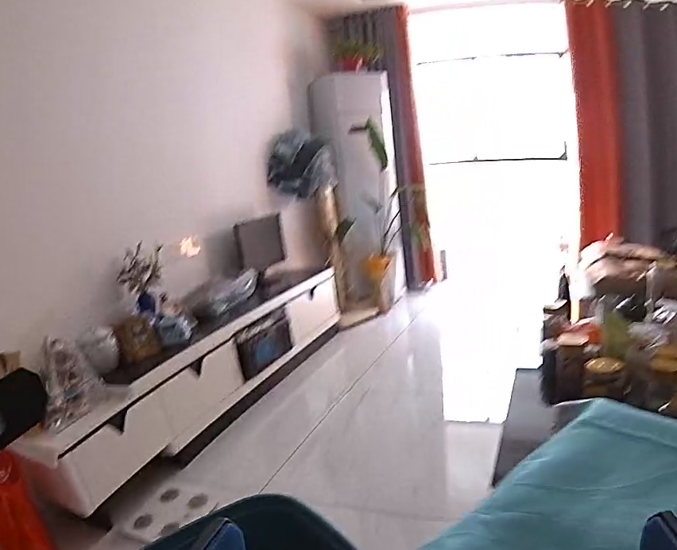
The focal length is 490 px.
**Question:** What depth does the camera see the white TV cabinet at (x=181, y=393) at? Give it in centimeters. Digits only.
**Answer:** 182.4

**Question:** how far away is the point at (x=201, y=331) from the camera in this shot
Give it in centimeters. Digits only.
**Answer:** 208.3

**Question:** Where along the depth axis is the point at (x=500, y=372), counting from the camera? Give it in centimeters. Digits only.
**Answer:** 221.5

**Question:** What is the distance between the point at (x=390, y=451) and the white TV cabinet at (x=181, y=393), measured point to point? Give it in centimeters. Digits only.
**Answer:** 85.1

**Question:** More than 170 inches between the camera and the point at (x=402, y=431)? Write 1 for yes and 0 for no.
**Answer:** 0

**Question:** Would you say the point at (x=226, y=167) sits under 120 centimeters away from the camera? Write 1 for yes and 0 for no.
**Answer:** 0

